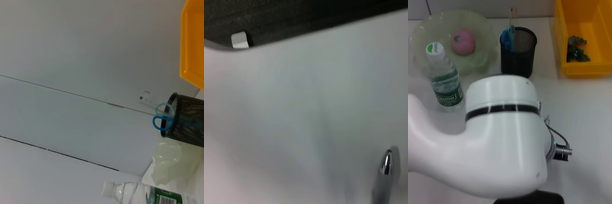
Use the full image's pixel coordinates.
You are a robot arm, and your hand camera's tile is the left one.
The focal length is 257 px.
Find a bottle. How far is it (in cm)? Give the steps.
Location: (138, 195)
Edges: (102, 192), (182, 195)
Apparent size = √((182 − 102)² + (195 − 192)²) = 80 px
True size ≈ 15.5 cm
Distance = focal length × true size ÷ apparent size = 257 × 15.5 ÷ 80 = 49.8 cm
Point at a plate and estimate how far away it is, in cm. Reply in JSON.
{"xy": [166, 159], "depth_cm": 66.8}
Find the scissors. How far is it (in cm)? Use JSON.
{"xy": [162, 119], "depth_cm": 48.7}
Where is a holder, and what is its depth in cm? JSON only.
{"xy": [185, 120], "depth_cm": 42.2}
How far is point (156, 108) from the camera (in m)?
0.487
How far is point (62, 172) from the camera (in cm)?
105.0
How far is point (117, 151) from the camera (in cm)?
96.8
